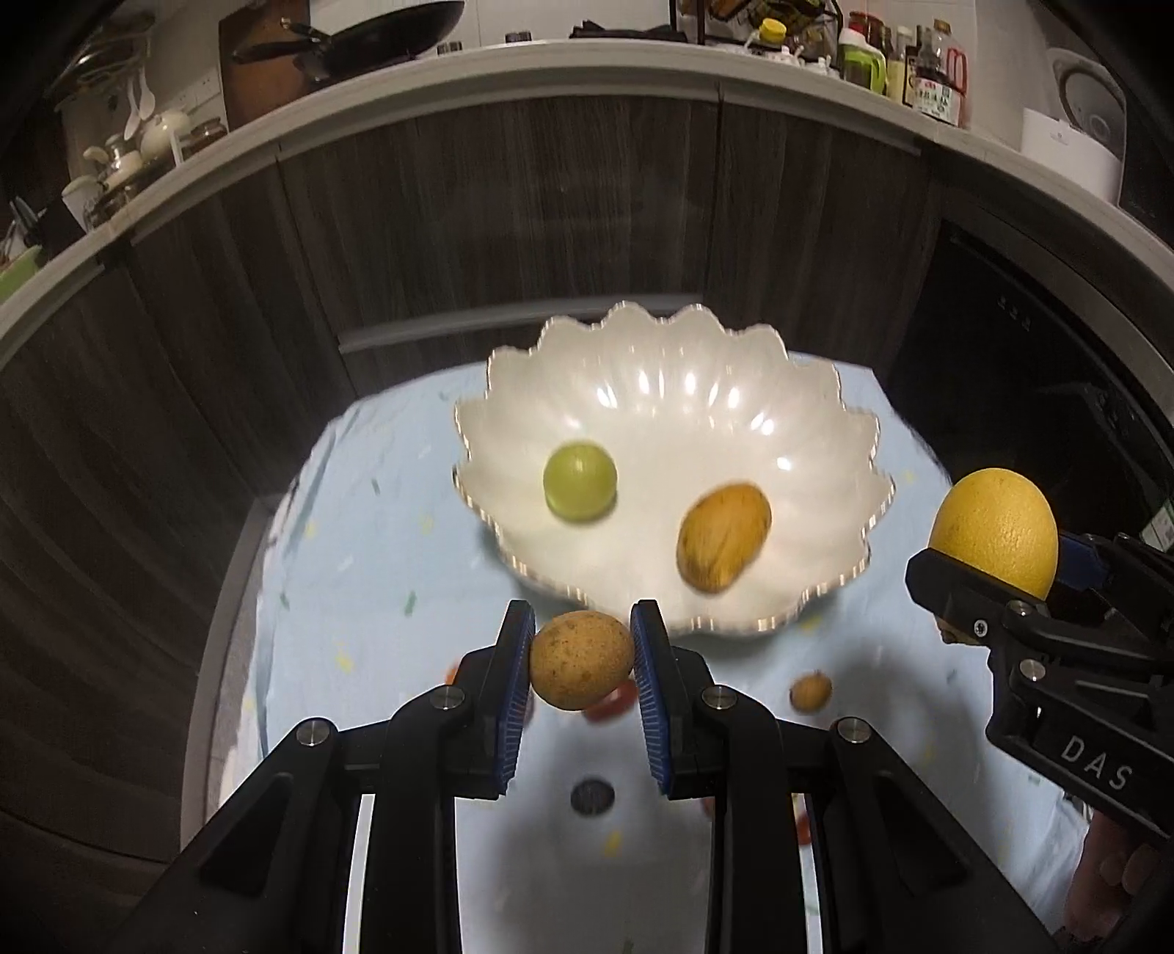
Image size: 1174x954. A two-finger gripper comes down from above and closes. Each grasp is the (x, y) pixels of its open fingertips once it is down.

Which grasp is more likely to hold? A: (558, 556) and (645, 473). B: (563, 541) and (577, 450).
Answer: B

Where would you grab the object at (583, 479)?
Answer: [[539, 464], [627, 525]]

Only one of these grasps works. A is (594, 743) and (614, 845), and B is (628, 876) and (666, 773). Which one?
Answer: A

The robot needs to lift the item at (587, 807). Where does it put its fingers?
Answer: [[575, 832], [610, 761]]

